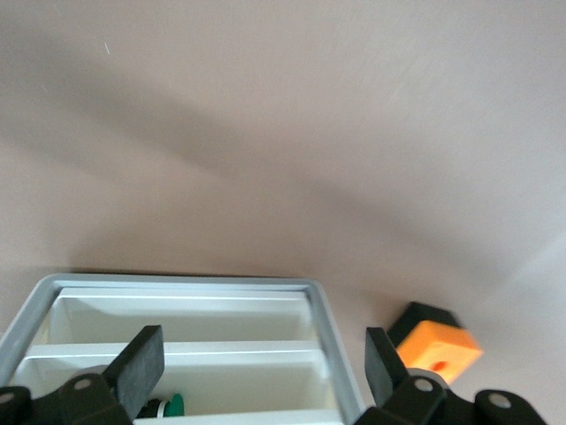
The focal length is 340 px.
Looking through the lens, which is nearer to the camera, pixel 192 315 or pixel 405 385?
pixel 405 385

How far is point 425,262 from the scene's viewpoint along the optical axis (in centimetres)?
40.4

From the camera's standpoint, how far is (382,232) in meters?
0.372

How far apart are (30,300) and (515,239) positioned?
51.1cm

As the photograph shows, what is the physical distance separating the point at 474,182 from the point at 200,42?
0.958ft

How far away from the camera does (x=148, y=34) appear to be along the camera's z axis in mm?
247

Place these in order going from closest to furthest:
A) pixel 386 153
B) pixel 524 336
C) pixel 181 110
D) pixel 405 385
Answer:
pixel 405 385 < pixel 181 110 < pixel 386 153 < pixel 524 336

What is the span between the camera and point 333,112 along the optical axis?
29.5 cm

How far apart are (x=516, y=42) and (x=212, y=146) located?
0.268 meters

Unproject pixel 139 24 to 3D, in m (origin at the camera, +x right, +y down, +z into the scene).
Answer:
(-0.105, -0.137, 0.243)

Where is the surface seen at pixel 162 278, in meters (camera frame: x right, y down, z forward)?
(-0.129, 0.065, 0.357)

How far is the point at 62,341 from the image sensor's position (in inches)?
12.99

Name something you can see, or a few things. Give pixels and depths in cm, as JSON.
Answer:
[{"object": "drawer", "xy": [330, 328], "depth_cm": 33.5}, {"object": "button", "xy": [174, 404], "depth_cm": 31.8}]

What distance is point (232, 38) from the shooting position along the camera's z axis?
0.838ft

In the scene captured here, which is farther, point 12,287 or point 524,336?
point 524,336

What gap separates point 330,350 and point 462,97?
257 mm

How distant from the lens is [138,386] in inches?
4.91

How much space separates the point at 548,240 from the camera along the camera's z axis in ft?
1.337
